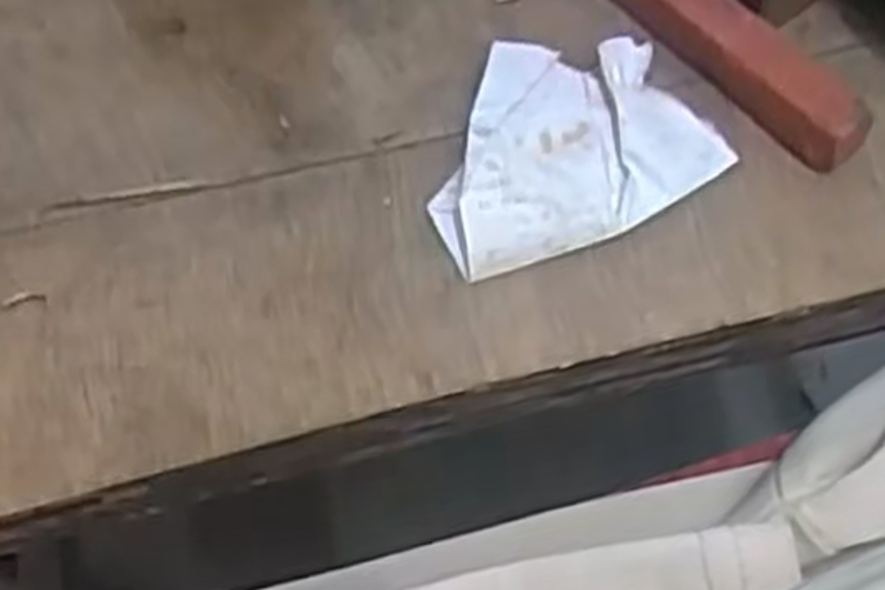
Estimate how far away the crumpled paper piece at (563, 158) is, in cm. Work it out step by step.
Opposite edges: (457, 266), (706, 121)
Actual size ≈ 5.3 cm
Apparent size = sqrt((706 - 457)^2 + (266 - 121)^2) = 288 px
Focal length ≈ 1280 px
Depth = focal length * actual size / apparent size = 1280 * 5.3 / 288 = 23.6 cm
